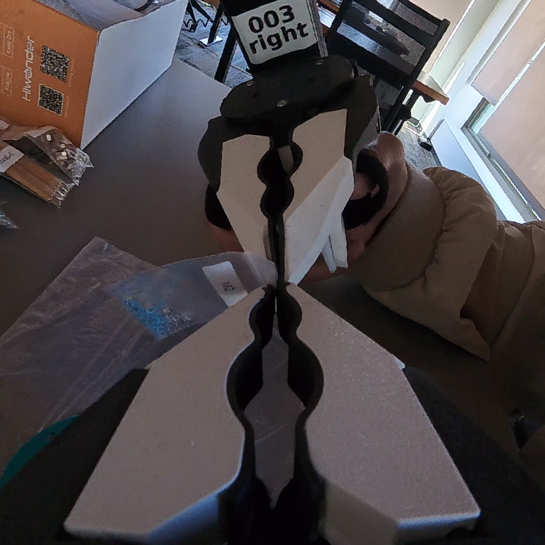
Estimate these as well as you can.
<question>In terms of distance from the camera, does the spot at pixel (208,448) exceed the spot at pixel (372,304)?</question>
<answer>nope</answer>
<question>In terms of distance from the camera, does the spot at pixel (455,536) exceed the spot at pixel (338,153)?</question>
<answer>nope</answer>
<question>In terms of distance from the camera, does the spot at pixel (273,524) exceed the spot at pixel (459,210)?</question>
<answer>nope</answer>
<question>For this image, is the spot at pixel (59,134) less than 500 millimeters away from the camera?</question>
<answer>yep</answer>
